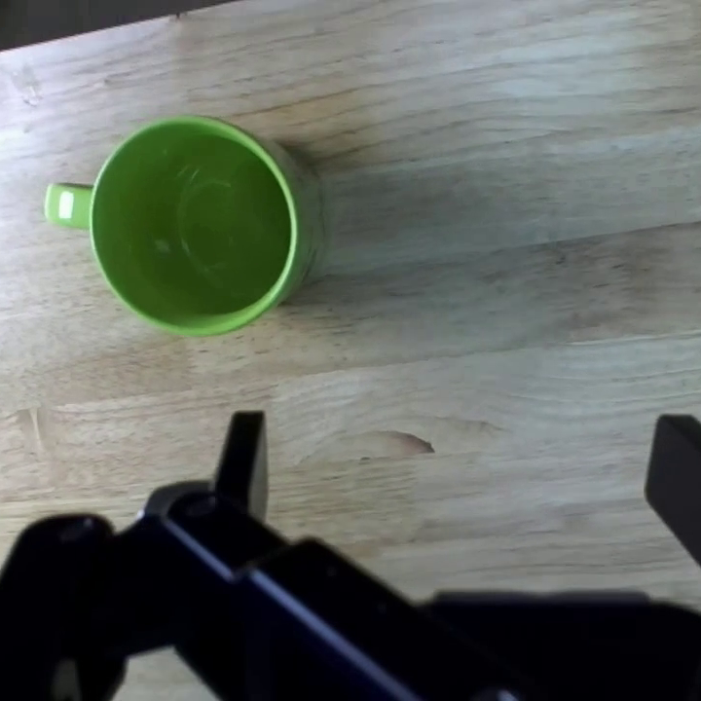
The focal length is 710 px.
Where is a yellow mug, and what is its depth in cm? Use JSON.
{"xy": [192, 229], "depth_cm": 37.0}
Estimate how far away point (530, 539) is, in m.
0.388
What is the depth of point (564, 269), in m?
0.356
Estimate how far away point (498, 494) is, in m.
0.385
